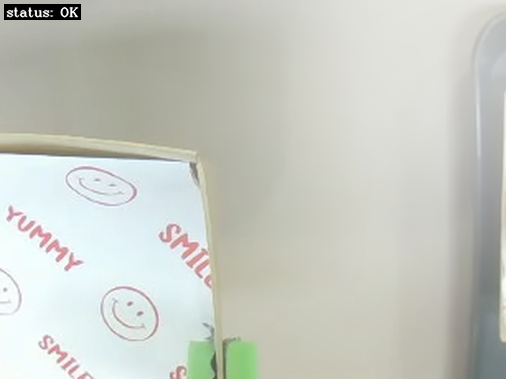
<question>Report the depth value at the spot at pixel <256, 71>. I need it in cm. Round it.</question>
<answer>33 cm</answer>
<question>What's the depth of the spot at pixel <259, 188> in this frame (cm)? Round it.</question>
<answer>34 cm</answer>
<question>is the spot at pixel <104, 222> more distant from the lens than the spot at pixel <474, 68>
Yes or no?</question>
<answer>no</answer>
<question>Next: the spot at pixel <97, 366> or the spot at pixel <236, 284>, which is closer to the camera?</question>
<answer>the spot at pixel <97, 366></answer>
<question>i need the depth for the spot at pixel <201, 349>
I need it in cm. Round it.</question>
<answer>13 cm</answer>
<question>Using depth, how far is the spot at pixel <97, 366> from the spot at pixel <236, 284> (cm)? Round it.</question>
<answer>20 cm</answer>
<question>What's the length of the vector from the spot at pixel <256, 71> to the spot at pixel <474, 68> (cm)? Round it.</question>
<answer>12 cm</answer>
